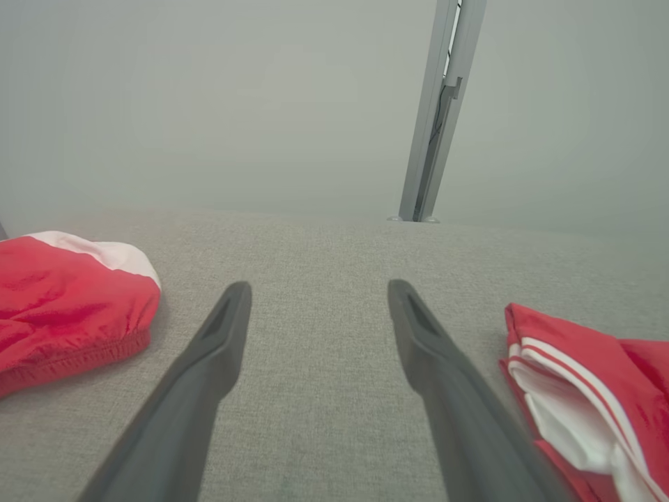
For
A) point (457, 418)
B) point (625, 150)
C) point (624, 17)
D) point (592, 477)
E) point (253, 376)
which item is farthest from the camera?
point (625, 150)

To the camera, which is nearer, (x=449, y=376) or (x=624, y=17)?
(x=449, y=376)

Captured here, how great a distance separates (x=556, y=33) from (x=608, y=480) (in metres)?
0.65

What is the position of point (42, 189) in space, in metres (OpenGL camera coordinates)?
(-0.643, 0.136, -0.722)

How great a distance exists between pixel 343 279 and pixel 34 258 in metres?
0.25

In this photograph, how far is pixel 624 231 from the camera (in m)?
0.71

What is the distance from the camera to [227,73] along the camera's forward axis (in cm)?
59.3

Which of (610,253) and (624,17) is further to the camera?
(624,17)

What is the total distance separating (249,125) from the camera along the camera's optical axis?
63.6 cm

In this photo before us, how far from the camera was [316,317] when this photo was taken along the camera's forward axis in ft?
0.82

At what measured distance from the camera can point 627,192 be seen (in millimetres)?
665

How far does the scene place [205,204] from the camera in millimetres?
723

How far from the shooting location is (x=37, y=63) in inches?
23.26

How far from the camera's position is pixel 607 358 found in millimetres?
179

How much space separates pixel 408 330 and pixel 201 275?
24.3 centimetres

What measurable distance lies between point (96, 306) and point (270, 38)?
1.738 feet

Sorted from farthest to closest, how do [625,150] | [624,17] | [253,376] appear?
[625,150] > [624,17] > [253,376]

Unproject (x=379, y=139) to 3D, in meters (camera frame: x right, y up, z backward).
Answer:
(0.083, 0.205, -0.641)

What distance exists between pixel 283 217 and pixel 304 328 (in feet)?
0.67

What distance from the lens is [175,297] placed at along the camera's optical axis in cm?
26.1

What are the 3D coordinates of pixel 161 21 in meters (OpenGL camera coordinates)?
(-0.284, 0.378, -0.556)

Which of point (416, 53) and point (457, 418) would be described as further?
point (416, 53)

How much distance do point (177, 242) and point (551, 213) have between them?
2.313 feet
